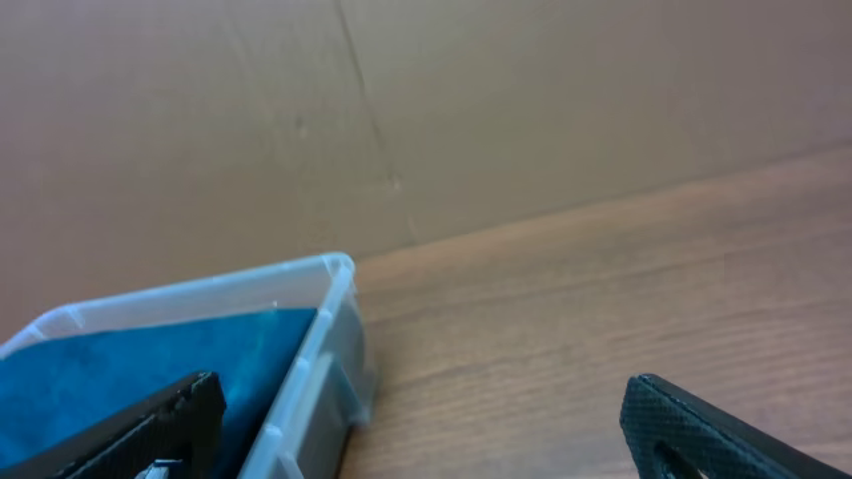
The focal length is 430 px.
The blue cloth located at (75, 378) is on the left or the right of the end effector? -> Left.
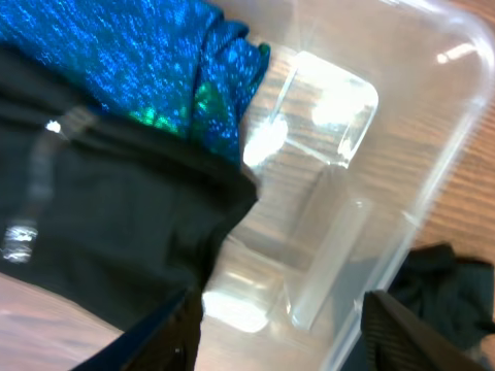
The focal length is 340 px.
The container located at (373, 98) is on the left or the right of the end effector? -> Right.
